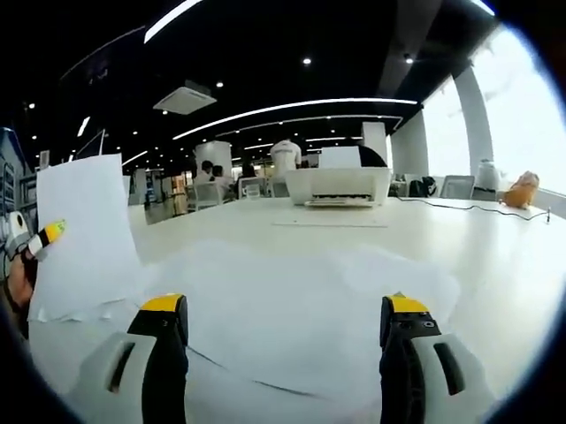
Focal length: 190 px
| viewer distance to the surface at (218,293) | 18.5 centimetres. |
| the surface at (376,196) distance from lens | 64.9 centimetres. |
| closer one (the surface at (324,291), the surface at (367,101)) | The surface at (324,291). |
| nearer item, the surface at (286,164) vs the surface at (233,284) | The surface at (233,284). |
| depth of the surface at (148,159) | 456.4 centimetres. |
